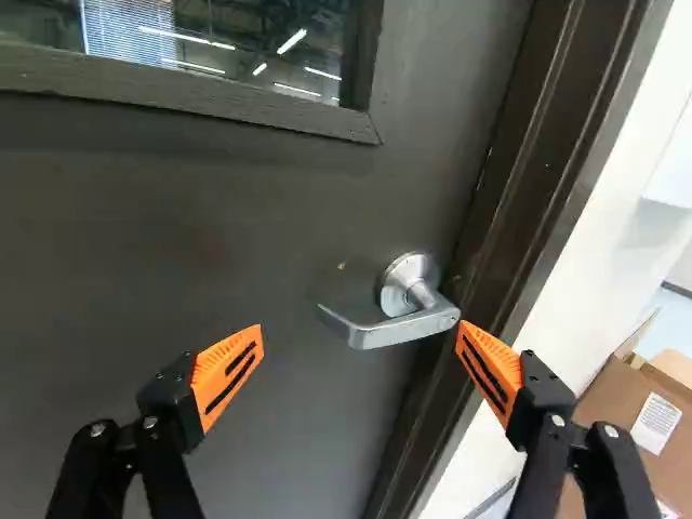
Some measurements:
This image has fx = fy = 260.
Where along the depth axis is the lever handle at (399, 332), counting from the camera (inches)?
9.2
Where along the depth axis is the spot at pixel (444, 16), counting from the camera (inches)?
7.7
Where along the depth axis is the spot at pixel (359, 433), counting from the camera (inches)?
16.5
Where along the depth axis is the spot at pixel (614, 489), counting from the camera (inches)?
3.2
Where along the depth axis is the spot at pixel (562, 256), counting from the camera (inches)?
12.5
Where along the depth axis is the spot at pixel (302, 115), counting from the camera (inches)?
6.9
